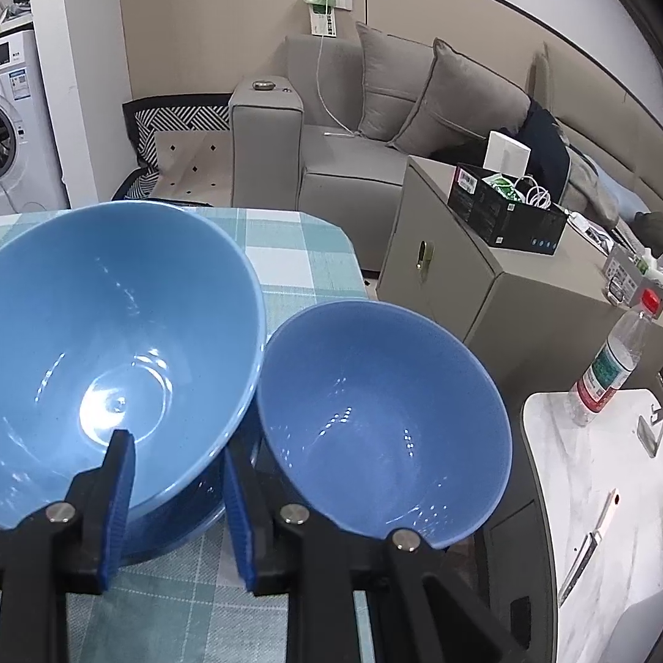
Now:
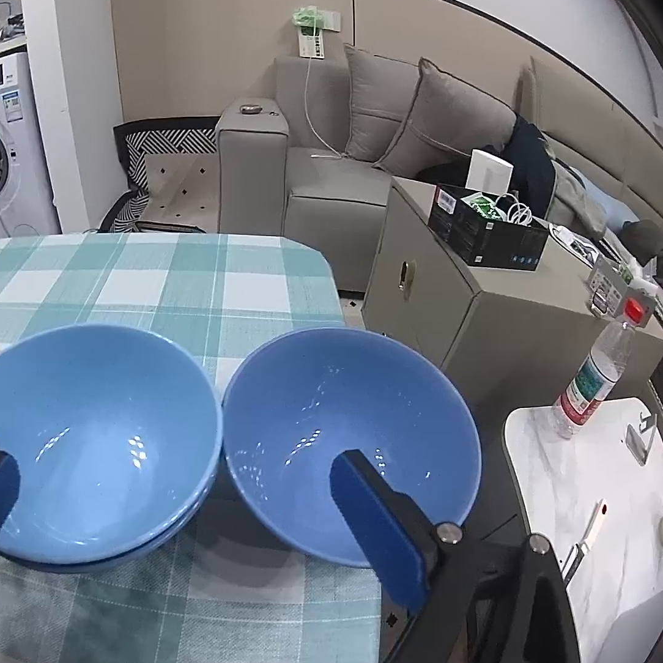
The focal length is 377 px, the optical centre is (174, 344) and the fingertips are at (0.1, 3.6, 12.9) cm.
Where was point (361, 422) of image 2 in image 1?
[392, 401]
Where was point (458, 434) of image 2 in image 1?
[487, 416]
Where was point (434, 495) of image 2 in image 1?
[461, 478]
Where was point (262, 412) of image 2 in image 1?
[291, 388]
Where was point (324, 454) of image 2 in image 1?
[356, 432]
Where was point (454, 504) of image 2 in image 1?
[485, 488]
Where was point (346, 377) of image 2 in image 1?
[375, 353]
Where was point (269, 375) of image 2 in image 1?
[298, 350]
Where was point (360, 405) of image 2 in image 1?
[390, 384]
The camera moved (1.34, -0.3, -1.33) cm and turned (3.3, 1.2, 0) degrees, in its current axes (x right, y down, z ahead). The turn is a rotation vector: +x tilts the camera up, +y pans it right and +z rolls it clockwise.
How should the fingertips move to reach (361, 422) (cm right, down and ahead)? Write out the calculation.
In image 1: (392, 401)
Lens distortion: too large to triangulate
Depth ~ 25.7 cm
Right of the camera ~ 14.3 cm
Down from the camera ~ 5.9 cm
Offset = (right, down, depth) - fingertips = (14.3, 5.9, 25.7) - (0.1, 3.6, 12.9) = (14.2, 2.3, 12.8) cm
If I closed now, would that point be between the fingertips? no
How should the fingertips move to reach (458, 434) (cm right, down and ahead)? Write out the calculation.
In image 1: (487, 416)
Lens distortion: too large to triangulate
Depth ~ 19.0 cm
Right of the camera ~ 18.7 cm
Down from the camera ~ 5.9 cm
Offset = (right, down, depth) - fingertips = (18.7, 5.9, 19.0) - (0.1, 3.6, 12.9) = (18.6, 2.3, 6.1) cm
If I closed now, would that point be between the fingertips? no
